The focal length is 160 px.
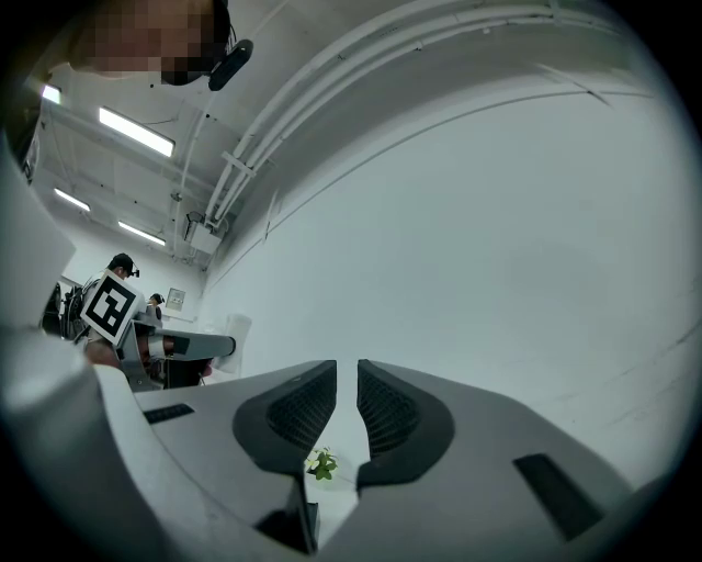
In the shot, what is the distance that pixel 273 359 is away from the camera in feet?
2.57

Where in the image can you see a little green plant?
(321,464)

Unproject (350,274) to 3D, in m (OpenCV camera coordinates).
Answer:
(0.004, -0.013, 0.637)

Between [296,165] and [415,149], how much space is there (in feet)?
5.46

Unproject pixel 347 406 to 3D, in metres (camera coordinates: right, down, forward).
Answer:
(-0.007, 0.417, 0.457)

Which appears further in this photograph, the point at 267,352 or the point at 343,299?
the point at 267,352

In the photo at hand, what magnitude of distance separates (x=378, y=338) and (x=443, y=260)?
0.30m

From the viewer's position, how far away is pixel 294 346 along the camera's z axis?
710 mm

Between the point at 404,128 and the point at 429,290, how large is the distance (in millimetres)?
962

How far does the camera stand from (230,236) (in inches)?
115.78

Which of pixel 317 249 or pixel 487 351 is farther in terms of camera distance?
pixel 317 249

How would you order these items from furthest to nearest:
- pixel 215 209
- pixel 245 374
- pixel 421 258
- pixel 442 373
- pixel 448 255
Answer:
pixel 215 209 > pixel 245 374 > pixel 421 258 > pixel 448 255 > pixel 442 373

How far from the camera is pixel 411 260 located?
0.50 m

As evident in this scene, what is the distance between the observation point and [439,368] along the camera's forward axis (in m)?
0.35

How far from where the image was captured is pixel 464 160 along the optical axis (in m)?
0.47

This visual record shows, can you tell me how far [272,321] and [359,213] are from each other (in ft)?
2.49

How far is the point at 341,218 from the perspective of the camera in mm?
795

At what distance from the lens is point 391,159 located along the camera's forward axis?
0.71m
